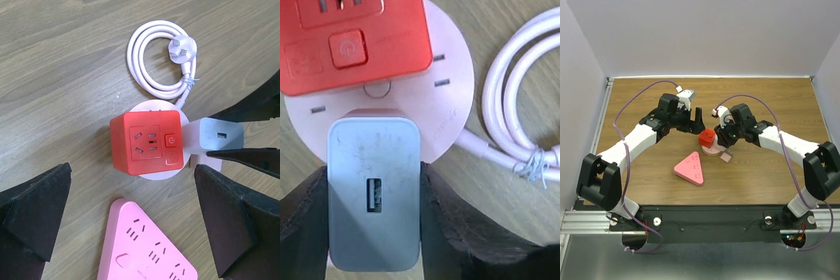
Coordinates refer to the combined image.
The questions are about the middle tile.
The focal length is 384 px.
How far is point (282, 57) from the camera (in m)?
0.141
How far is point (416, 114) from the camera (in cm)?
19.8
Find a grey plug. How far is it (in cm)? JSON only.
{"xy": [373, 203], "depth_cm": 13.1}
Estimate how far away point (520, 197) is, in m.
0.225
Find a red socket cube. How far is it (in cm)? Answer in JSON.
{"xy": [339, 1], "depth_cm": 13.9}
